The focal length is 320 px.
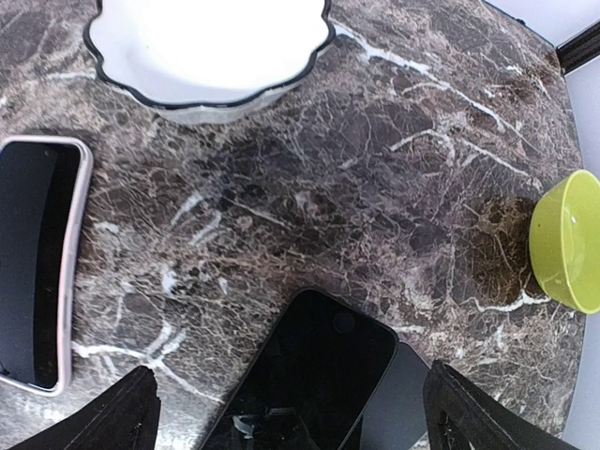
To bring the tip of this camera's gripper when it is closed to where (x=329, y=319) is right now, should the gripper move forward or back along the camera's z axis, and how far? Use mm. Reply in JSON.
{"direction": "forward", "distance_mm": 80}

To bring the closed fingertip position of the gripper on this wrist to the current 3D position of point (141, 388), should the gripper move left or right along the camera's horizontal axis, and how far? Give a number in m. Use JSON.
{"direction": "left", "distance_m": 0.048}

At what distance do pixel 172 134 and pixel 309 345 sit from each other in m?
0.145

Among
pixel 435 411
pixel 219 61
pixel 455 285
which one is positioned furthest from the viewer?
pixel 455 285

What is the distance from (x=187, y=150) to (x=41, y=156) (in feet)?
0.305

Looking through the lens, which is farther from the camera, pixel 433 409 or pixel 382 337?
pixel 382 337

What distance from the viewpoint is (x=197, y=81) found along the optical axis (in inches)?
6.87

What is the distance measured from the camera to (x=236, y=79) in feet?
0.582

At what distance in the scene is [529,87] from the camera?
0.816 ft

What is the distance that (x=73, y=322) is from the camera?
0.495ft

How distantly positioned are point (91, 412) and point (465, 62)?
329mm

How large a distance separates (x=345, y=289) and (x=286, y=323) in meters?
0.040

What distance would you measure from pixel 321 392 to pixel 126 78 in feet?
0.653

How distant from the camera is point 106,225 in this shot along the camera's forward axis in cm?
16.2

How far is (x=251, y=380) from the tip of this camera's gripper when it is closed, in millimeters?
79

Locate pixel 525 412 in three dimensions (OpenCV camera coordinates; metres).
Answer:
(0.210, 0.168, 0.201)

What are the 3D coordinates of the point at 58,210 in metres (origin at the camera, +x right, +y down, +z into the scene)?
(-0.130, -0.009, 0.147)

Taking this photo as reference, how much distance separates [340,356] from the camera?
0.172m

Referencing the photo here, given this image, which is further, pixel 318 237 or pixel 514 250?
pixel 514 250

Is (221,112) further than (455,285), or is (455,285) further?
(455,285)

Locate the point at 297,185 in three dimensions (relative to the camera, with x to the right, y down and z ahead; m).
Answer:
(0.004, -0.024, 0.186)

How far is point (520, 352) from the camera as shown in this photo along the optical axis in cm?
20.6

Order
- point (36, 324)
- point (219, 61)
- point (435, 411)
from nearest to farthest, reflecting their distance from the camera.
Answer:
point (435, 411) → point (36, 324) → point (219, 61)

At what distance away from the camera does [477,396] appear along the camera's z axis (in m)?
0.069

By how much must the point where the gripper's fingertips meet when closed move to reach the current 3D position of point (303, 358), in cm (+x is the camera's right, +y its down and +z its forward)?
(0.6, 2.2, 7.6)

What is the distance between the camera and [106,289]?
158 millimetres

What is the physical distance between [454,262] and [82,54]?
0.296 meters
